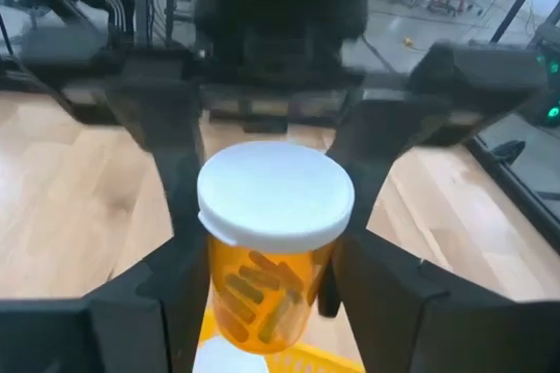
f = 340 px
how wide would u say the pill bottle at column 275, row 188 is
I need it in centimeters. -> approx. 4.0 centimeters
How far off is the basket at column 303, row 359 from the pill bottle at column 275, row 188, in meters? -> approx. 0.160 meters
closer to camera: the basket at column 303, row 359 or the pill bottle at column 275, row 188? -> the pill bottle
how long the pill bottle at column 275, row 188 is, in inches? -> approx. 2.7 inches
